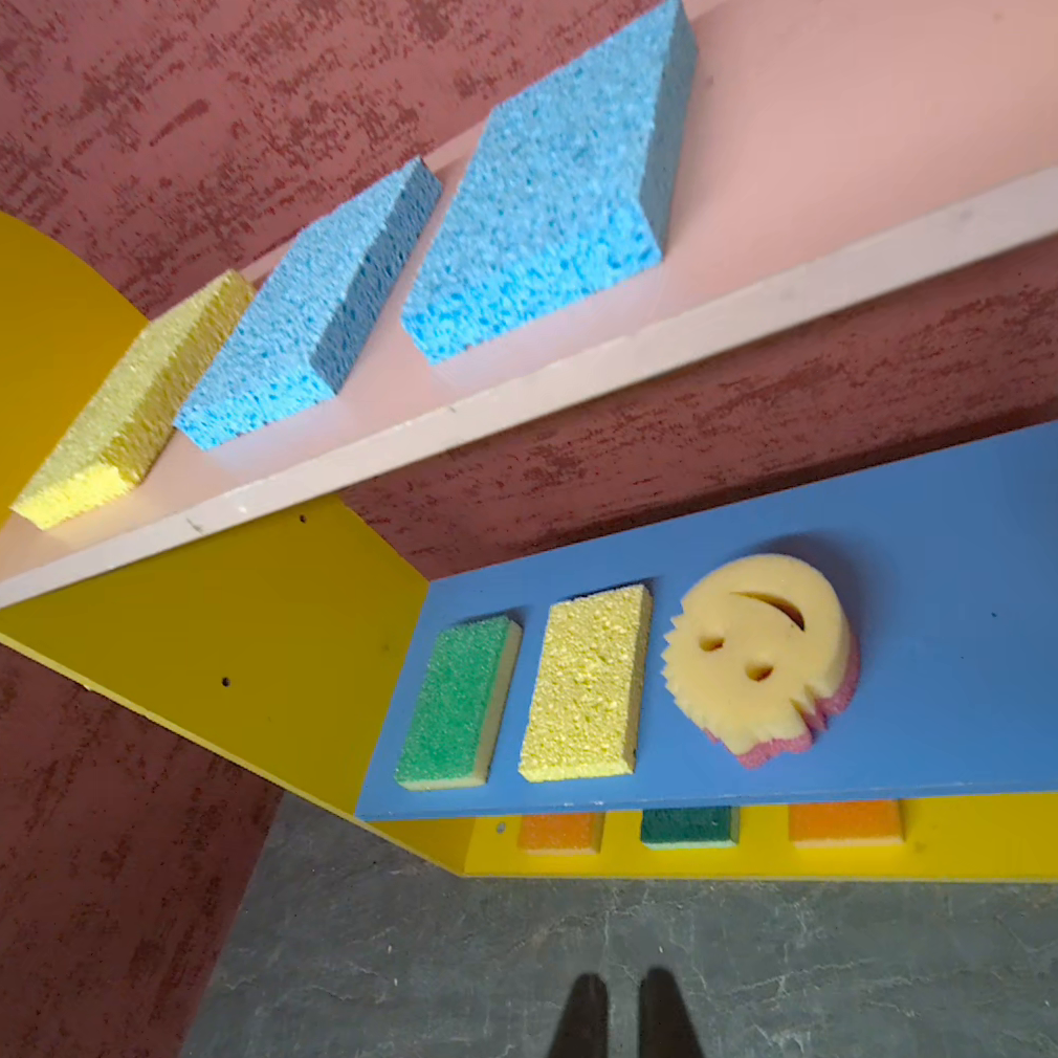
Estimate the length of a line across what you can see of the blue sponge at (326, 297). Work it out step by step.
True size ≈ 12.5 cm
Edge pixels: (234, 437), (419, 160)
Size in pixels = sqrt((419 - 234)^2 + (437 - 160)^2) = 333 px
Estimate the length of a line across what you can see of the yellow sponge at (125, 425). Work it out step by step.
True size ≈ 13.4 cm
Edge pixels: (52, 526), (237, 274)
Size in pixels = sqrt((237 - 52)^2 + (526 - 274)^2) = 313 px
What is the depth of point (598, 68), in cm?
22.5
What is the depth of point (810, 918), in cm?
46.5
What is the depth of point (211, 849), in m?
0.797
